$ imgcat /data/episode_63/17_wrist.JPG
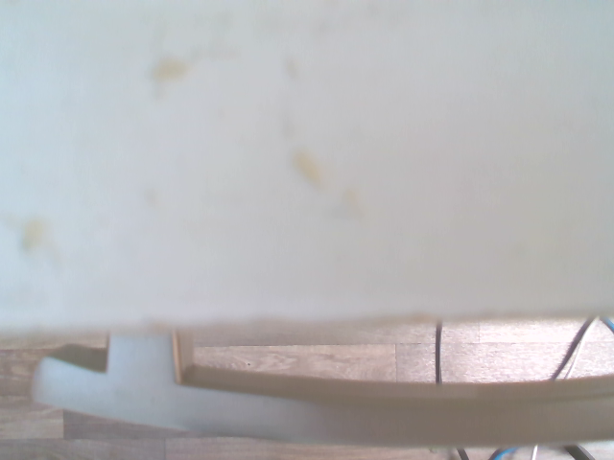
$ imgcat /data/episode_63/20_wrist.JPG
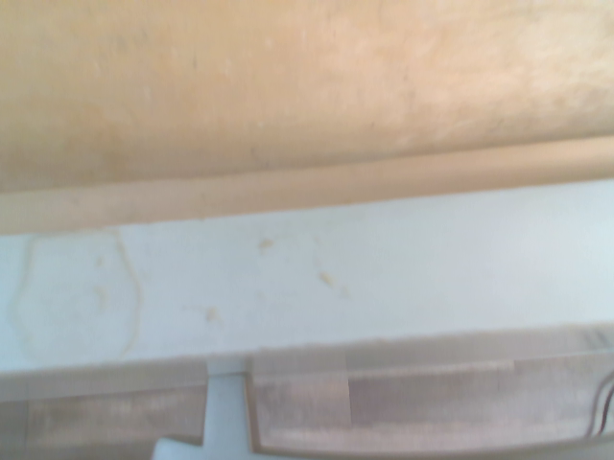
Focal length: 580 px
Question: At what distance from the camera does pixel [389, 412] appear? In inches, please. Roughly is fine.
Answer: Approximately 34 in

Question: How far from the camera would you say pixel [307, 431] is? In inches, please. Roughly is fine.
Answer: Approximately 34 in

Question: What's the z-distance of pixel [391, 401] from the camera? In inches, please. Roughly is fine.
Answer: Approximately 34 in

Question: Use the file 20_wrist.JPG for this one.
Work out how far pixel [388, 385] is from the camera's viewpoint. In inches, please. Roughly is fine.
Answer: Approximately 35 in

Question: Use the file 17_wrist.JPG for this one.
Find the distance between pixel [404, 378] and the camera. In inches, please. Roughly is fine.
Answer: Approximately 34 in

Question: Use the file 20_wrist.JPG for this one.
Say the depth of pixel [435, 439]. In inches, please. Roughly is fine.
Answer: Approximately 34 in

